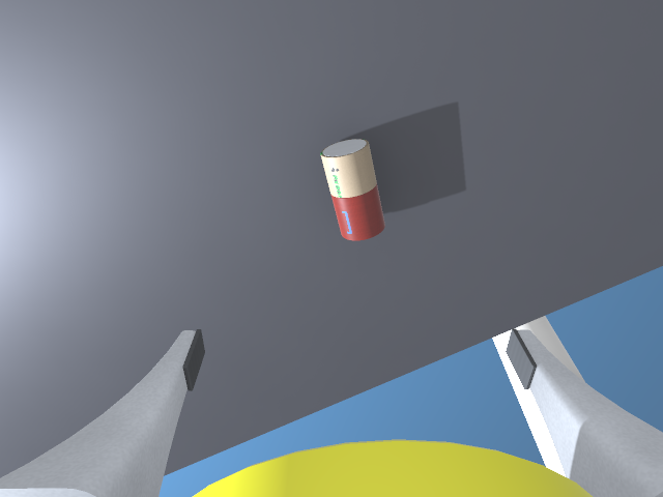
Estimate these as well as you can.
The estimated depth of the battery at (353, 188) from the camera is 23.0 cm.
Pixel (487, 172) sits 25.0 cm from the camera.
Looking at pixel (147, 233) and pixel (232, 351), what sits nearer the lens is pixel (147, 233).
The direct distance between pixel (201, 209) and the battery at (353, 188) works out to 9.8 cm.
